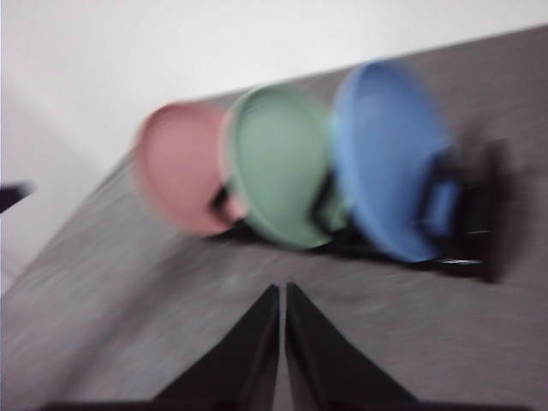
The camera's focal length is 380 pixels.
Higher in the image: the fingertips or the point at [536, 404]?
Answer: the fingertips
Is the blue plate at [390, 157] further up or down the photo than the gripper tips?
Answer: up
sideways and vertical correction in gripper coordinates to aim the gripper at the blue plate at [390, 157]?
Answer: 111 mm to the right, 26 mm down
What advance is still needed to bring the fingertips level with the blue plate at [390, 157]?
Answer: 281 mm
